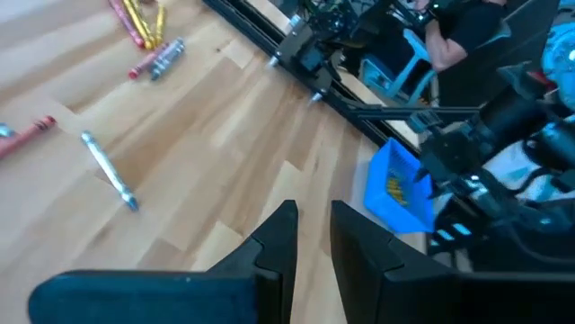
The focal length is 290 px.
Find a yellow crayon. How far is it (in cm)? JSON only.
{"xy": [160, 19], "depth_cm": 42.1}
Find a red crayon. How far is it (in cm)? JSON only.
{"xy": [29, 133], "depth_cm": 25.6}
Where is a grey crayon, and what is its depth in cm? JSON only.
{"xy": [88, 139], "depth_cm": 28.1}
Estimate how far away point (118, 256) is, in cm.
25.4
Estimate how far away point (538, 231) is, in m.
0.64
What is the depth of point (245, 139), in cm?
41.3
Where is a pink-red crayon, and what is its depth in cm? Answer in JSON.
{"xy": [135, 34], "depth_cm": 38.1}
